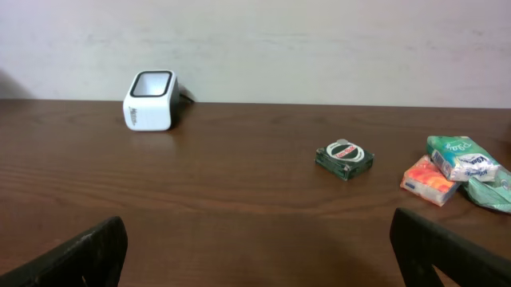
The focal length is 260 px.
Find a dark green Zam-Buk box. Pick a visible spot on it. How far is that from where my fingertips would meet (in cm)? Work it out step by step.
Where the fingertips would meet: at (252, 237), depth ≈ 9.5 cm
Dark green Zam-Buk box: at (343, 158), depth ≈ 38.4 cm
Ahead = object depth − fingertip depth = 38.4 − 9.5 = 28.9 cm
Right of the fingertips ≈ 13.5 cm
Down from the fingertips ≈ -1.1 cm
Distance = √(ahead² + right² + down²) = √(28.9² + 13.5² + (-1.1)²) = 31.9 cm
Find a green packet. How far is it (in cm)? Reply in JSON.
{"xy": [489, 194], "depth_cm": 31.5}
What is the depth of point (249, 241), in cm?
28.9
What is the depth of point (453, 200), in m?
0.339
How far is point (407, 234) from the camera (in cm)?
8.5
